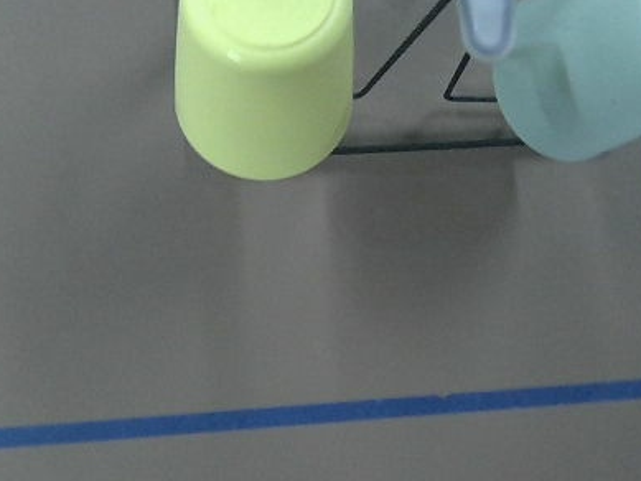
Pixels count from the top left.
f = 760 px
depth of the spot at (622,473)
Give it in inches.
Roughly 15.6 in.

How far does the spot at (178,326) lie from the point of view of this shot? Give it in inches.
About 15.9 in.

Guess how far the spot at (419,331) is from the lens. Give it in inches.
15.8 in, roughly.

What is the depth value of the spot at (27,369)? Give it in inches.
It's 15.9 in away.

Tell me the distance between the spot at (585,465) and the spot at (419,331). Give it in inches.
The distance is about 4.2 in.

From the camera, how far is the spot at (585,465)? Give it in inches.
Maybe 15.6 in.

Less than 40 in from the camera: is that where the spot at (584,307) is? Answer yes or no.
yes

